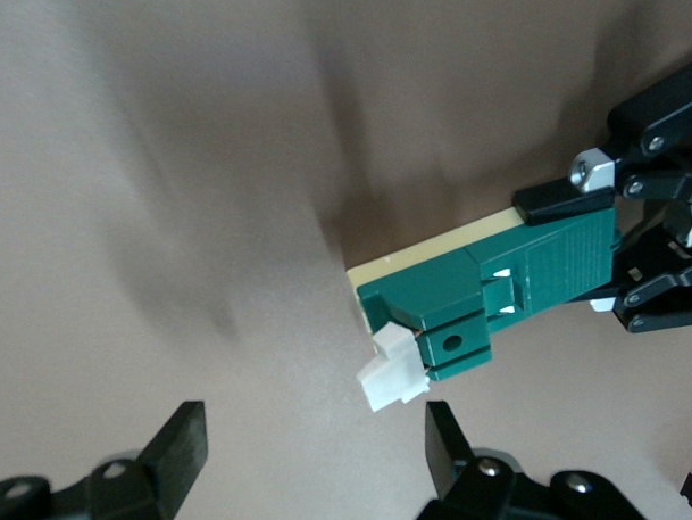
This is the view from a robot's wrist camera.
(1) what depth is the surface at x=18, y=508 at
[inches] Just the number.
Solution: 3.8
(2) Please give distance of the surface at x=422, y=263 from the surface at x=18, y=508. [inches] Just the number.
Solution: 6.0
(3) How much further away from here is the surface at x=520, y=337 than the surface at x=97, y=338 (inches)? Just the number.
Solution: 2.3
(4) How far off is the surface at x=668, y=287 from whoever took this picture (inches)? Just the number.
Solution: 8.2
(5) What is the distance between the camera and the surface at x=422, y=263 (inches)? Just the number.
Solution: 7.6
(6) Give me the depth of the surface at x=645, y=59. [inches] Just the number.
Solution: 7.4
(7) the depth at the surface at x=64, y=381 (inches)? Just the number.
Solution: 8.0
